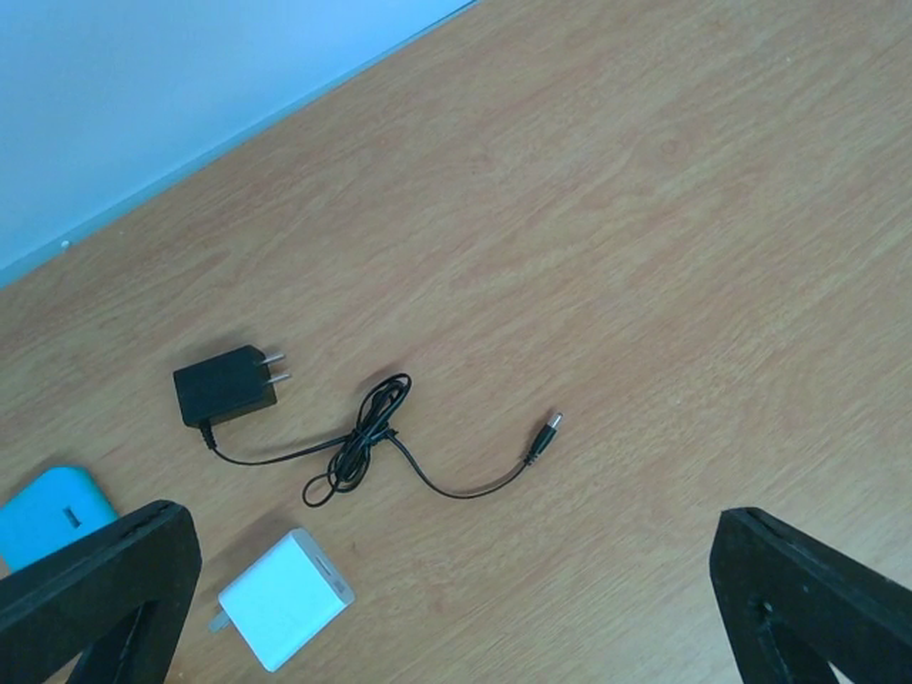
How far into the scene is the white adapter @ column 289, row 594, counting from the camera? No need to be exact.
From the lens, the white adapter @ column 289, row 594 is about 0.29 m away.
How long does the black adapter @ column 230, row 385 measure from end to end? No need to be exact.
Judging from the image, the black adapter @ column 230, row 385 is about 0.05 m long.
How wide does the hand have to open to take the black adapter @ column 230, row 385? No need to be exact.
A grasp on the black adapter @ column 230, row 385 requires a jaw opening of about 0.04 m.
Let me know the depth of the black adapter @ column 230, row 385. No need to be exact.
From the lens, the black adapter @ column 230, row 385 is about 0.32 m away.
